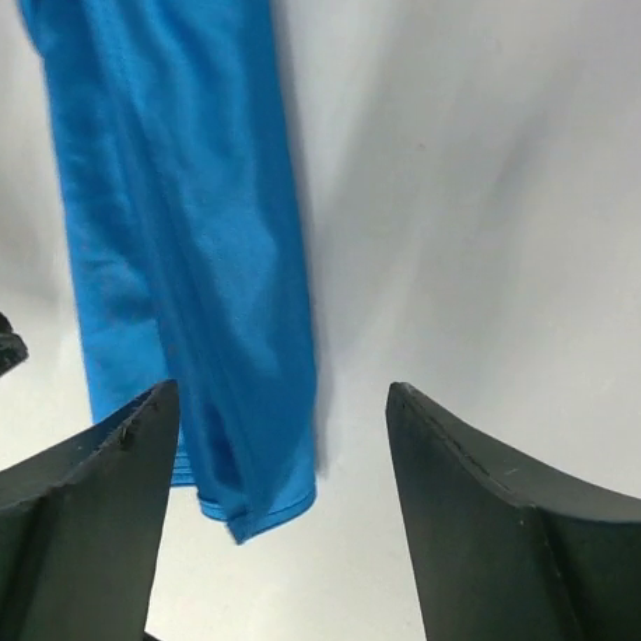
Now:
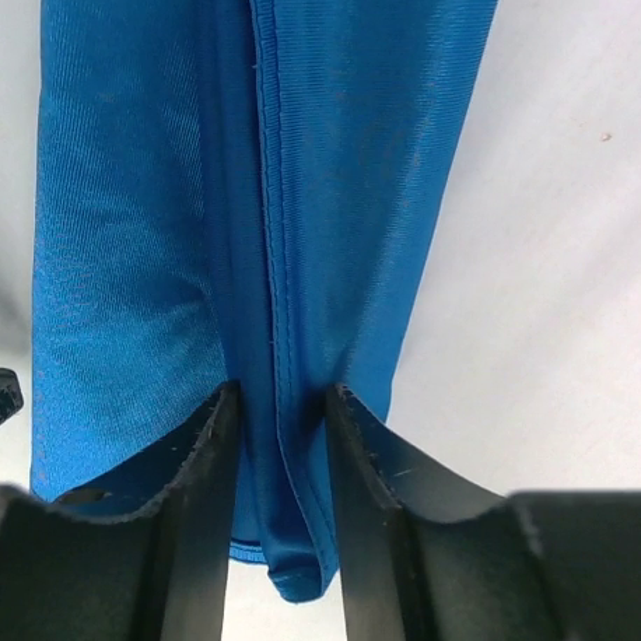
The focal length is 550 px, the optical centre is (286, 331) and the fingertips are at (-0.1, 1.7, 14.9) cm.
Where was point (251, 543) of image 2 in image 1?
[212, 501]
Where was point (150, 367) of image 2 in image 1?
[145, 358]
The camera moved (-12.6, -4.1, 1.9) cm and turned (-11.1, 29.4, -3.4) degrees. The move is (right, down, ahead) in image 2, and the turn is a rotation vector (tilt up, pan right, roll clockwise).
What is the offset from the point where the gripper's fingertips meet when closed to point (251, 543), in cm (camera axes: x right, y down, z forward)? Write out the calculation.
Match in image 1: (212, 501)
Lens distortion: small
Corrected for the turn = (212, 501) rotated by (11.1, -29.4, 3.4) degrees = (-128, 398)
Shift in x = -128 − 251 = -379 px
Pixels from centre = -128 − 286 = -414 px
Depth = (focal length × move right − pixels from centre × move ahead) ÷ shift = (550 × (-12.6) − (-414) × 1.9) ÷ (-379) = (-6930 − (-786.6)) ÷ (-379) = -6143.4 ÷ (-379) = 16.2 cm
Right of the camera = (x − centre x) × depth ÷ focal length = (251 − 286) × 16.2 ÷ 550 = -1.0 cm
Down from the camera = (y − centre y) × depth ÷ focal length = (543 − 331) × 16.2 ÷ 550 = 6.2 cm
Offset = (right, down, depth) − fingertips = (-1.0, 6.2, 16.2) − (-0.1, 1.7, 14.9) = (-0.9, 4.5, 1.3) cm
Is that point where the fingertips would close? no
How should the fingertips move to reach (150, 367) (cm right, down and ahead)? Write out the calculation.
Match in image 1: (145, 358)
Lens distortion: small
Corrected for the turn = (145, 358) rotated by (11.1, -29.4, 3.4) degrees = (-245, 217)
Shift in x = -245 − 150 = -395 px
Pixels from centre = -245 − 286 = -531 px
Depth = (focal length × move right − pixels from centre × move ahead) ÷ shift = (550 × (-12.6) − (-531) × 1.9) ÷ (-395) = (-6930 − (-1008.9)) ÷ (-395) = -5921.1 ÷ (-395) = 15.0 cm
Right of the camera = (x − centre x) × depth ÷ focal length = (150 − 286) × 15.0 ÷ 550 = -3.7 cm
Down from the camera = (y − centre y) × depth ÷ focal length = (367 − 331) × 15.0 ÷ 550 = 1.0 cm
Offset = (right, down, depth) − fingertips = (-3.7, 1.0, 15.0) − (-0.1, 1.7, 14.9) = (-3.6, -0.7, 0.1) cm
Is that point where the fingertips would close? maybe
